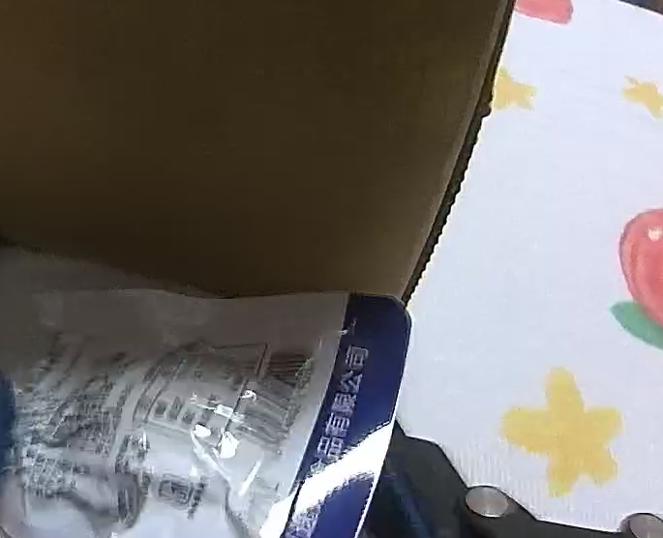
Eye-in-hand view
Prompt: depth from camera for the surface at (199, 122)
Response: The surface at (199, 122) lies at roughly 92 mm from the camera.

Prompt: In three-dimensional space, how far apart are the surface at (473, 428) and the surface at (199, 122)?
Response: Measured in 3D, the distance from the surface at (473, 428) to the surface at (199, 122) is 91 mm.

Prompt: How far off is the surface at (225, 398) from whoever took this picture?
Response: From the viewpoint of this photo, the surface at (225, 398) is 97 mm away.

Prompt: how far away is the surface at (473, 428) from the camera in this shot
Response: From the lens, the surface at (473, 428) is about 133 mm away.

